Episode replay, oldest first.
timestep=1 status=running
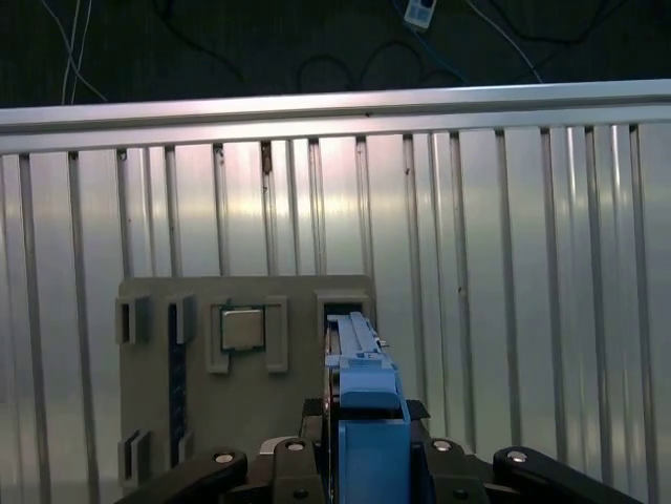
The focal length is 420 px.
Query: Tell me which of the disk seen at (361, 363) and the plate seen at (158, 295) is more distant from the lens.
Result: The plate
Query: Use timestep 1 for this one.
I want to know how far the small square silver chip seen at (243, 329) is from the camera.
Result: About 0.331 m
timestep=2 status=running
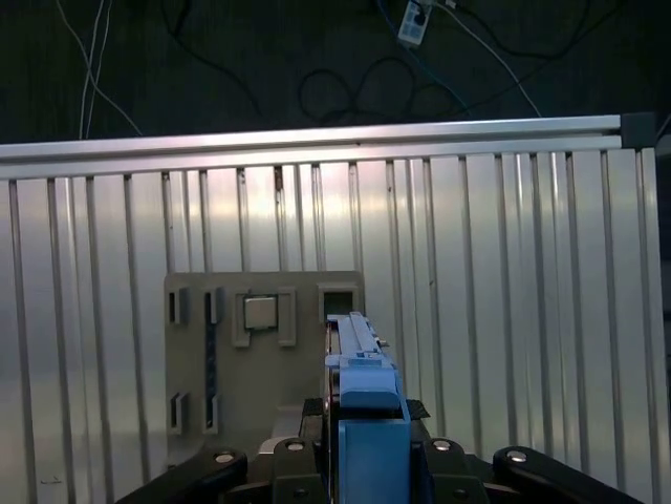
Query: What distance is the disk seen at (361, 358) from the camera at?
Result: About 0.147 m
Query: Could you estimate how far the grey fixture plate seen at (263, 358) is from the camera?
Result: About 0.435 m
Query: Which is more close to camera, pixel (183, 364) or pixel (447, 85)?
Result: Pixel (183, 364)
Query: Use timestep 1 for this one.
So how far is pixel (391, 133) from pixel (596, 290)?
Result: About 0.224 m
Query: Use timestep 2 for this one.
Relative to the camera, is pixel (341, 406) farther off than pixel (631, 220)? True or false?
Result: False
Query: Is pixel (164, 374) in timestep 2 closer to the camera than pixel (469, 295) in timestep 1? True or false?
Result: False
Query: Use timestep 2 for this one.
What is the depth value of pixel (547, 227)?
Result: About 0.454 m
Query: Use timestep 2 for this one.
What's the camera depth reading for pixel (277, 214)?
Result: About 0.446 m
